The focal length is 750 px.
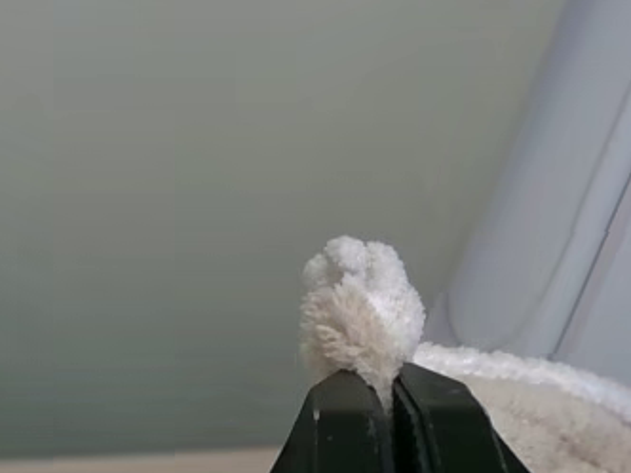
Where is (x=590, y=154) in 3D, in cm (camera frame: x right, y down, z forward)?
(32.4, -9.5, 90.5)

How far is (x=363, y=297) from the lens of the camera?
0.323 feet

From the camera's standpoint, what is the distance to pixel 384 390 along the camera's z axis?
8.9 cm

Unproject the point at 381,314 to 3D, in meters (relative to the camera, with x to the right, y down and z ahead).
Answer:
(0.009, 0.010, 0.097)

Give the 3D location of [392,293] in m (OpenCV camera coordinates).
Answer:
(0.010, 0.008, 0.101)

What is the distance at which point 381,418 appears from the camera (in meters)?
0.080

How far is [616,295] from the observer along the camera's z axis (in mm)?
872

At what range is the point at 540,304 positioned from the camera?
0.926m

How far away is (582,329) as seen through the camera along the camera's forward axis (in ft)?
2.917

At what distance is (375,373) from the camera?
9.1cm

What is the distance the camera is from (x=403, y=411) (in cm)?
8.0

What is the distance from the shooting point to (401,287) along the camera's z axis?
103 mm
